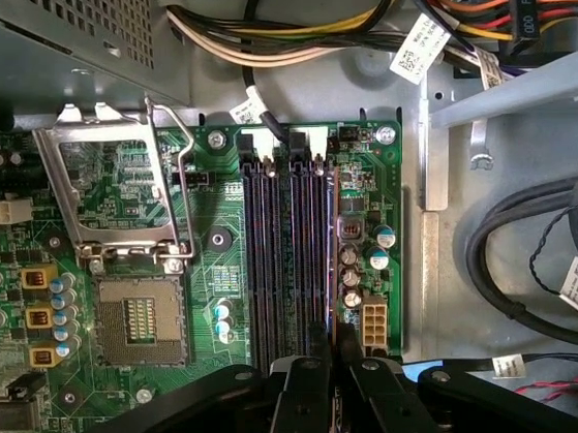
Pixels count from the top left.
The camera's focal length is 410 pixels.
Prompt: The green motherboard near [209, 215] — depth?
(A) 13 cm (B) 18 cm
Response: B

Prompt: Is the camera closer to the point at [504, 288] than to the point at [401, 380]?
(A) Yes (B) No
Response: B

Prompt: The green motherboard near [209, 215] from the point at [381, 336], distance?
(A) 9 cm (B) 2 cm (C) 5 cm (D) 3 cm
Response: A

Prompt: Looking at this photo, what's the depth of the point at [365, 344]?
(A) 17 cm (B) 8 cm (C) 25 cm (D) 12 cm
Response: A

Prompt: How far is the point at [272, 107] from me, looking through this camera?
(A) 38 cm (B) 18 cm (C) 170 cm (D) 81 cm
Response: B

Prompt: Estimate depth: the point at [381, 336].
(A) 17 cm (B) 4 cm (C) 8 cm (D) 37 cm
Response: A

